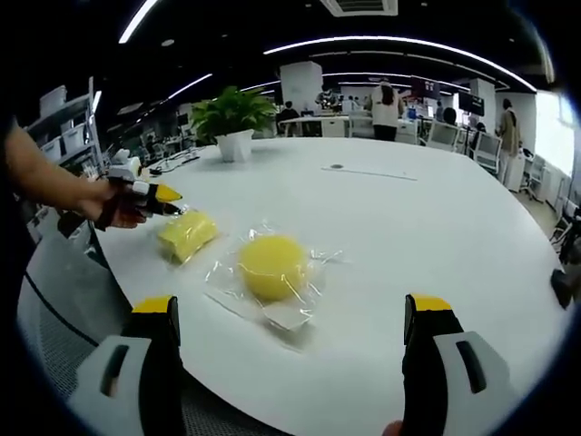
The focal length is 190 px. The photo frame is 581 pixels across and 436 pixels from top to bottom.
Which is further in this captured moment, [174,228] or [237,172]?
[237,172]

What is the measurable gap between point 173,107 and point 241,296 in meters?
6.784

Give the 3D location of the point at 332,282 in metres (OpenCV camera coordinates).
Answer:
(0.049, 0.081, 0.217)

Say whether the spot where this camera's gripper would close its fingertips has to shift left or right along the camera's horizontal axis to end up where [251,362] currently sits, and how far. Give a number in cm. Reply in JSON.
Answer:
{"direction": "left", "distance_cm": 4.9}

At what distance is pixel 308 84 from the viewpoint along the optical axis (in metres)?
4.598

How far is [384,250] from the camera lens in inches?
9.78

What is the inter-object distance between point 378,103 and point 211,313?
2824 mm

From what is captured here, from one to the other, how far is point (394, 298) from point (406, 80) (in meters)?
6.663

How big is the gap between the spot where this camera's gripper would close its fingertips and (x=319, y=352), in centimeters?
7.6

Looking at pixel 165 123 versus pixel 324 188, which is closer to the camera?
pixel 324 188

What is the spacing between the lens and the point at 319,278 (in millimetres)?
225

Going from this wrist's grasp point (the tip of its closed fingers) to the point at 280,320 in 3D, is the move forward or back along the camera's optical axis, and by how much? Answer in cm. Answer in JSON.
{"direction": "forward", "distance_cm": 5.1}

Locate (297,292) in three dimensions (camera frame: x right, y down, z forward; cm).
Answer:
(0.6, 8.7, 20.3)

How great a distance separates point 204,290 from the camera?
21.9cm

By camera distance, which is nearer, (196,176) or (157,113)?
(196,176)

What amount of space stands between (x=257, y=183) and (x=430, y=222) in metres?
0.432

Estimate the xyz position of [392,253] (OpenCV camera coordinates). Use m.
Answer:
(0.141, 0.055, 0.240)

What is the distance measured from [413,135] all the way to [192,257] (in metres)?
3.325

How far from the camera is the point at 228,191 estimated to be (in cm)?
50.1

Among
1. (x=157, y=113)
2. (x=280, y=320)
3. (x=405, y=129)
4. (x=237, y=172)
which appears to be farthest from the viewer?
(x=157, y=113)

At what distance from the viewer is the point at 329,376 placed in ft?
0.396

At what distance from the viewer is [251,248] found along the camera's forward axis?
0.224 meters

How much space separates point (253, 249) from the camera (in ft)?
0.730

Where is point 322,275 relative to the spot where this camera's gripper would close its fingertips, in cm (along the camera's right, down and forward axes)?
(2.6, 2.0, 9.9)

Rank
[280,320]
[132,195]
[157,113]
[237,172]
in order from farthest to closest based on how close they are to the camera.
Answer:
[157,113] > [237,172] > [132,195] > [280,320]

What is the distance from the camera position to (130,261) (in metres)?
0.272

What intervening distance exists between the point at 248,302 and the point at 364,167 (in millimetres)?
512
